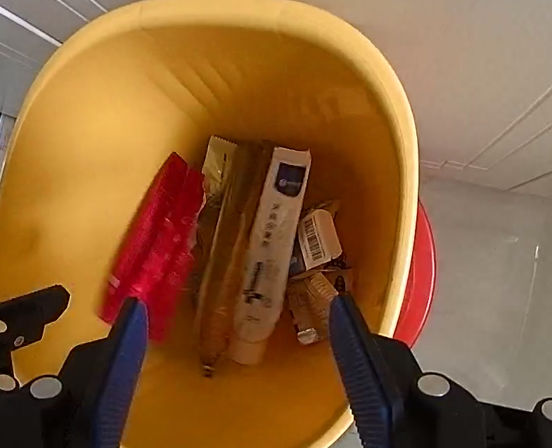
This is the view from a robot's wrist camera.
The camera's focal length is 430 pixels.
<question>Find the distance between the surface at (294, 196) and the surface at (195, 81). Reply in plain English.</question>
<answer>Taking depth into account, the surface at (294, 196) and the surface at (195, 81) are 0.109 m apart.</answer>
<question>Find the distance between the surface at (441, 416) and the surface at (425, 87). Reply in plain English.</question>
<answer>Taking depth into account, the surface at (441, 416) and the surface at (425, 87) are 0.227 m apart.</answer>
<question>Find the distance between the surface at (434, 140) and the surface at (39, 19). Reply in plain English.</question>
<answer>Taking depth into account, the surface at (434, 140) and the surface at (39, 19) are 0.343 m apart.</answer>
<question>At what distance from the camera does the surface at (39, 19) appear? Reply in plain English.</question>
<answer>The depth at the surface at (39, 19) is 0.237 m.</answer>
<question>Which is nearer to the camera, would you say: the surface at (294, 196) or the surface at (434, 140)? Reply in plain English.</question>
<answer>When the surface at (294, 196) and the surface at (434, 140) are compared by distance to the camera, the closer is the surface at (294, 196).</answer>
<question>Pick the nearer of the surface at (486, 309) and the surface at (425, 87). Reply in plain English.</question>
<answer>Of the surface at (486, 309) and the surface at (425, 87), the shallower in depth is the surface at (425, 87).</answer>
